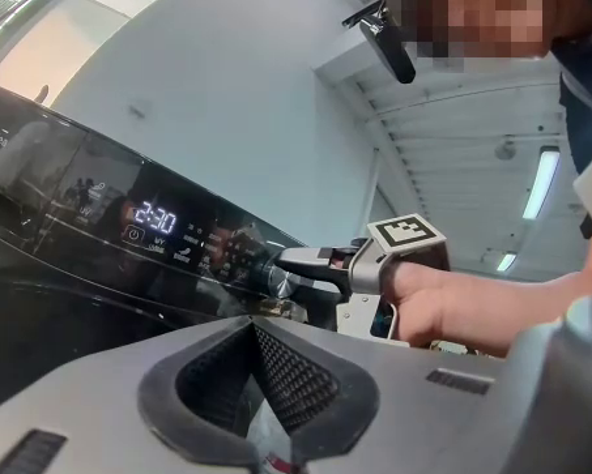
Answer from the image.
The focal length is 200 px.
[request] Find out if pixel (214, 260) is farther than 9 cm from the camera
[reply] yes
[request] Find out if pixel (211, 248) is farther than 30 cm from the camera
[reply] no
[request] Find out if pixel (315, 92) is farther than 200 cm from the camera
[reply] no
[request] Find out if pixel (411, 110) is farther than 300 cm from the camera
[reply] no
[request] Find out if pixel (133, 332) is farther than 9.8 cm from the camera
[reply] yes
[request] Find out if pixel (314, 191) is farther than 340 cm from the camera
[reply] no
